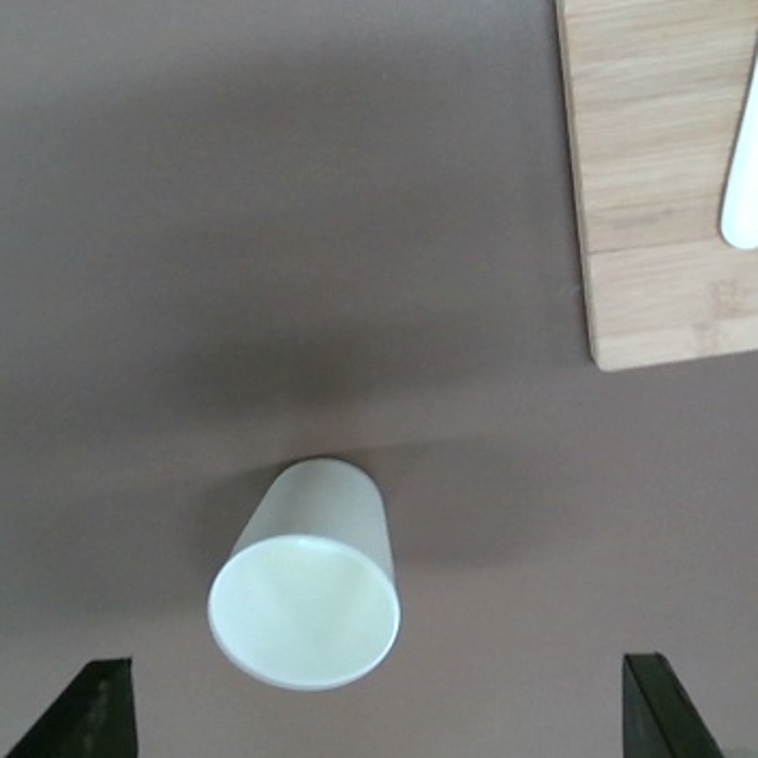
The white cup lies to the gripper's left.
The approach depth from the fingertips to the white cup is about twenty-one centimetres.
